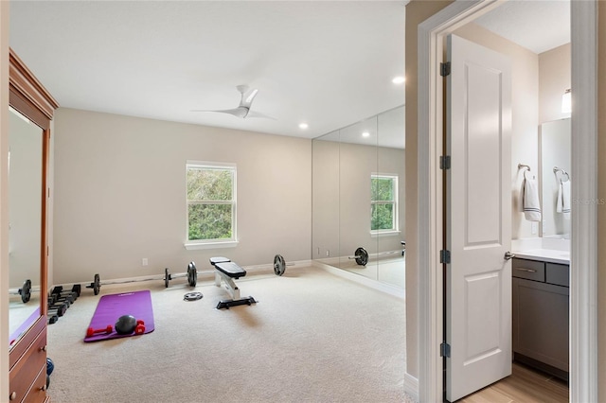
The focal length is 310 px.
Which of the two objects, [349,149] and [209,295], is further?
[349,149]

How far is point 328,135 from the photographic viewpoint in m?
6.09

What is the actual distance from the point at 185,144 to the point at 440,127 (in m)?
4.46

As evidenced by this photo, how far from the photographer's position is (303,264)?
6371 millimetres

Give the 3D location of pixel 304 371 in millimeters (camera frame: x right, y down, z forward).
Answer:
(11, 1294, 2355)

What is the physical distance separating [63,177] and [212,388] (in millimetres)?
4052

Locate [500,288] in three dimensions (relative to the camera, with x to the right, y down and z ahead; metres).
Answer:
(1.40, 0.61, 2.19)

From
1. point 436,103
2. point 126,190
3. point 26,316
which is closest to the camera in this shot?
point 26,316

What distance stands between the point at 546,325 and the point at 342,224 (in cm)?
358

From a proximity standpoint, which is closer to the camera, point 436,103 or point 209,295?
point 436,103

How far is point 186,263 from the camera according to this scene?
209 inches

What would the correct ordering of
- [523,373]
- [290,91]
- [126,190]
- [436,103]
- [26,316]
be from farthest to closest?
[126,190] → [290,91] → [523,373] → [436,103] → [26,316]

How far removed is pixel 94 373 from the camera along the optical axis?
7.69 ft

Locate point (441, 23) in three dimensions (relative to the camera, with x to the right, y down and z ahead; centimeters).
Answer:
(83, -107, 185)

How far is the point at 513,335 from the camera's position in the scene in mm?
2504

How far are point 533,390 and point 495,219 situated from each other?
1184 millimetres

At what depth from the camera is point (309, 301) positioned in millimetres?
4105

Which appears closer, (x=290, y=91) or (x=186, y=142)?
(x=290, y=91)

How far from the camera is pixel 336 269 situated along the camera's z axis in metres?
5.73

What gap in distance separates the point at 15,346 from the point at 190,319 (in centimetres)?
220

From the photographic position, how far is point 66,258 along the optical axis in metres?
4.52

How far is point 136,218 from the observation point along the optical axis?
16.2ft

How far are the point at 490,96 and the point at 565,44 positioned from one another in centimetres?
120
